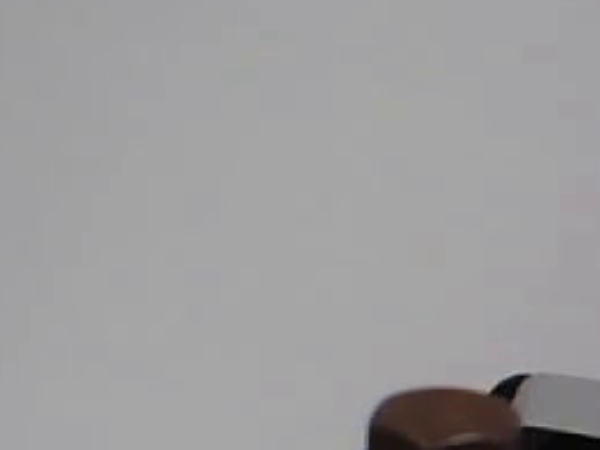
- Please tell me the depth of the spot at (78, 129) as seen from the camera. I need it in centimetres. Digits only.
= 63.6
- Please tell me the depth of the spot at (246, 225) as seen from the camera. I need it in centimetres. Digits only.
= 62.3
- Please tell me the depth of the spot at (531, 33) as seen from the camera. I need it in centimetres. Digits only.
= 55.3
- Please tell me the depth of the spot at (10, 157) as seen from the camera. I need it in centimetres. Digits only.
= 65.0
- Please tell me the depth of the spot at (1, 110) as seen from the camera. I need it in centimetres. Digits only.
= 64.5
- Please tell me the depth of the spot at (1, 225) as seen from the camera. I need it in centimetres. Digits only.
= 66.4
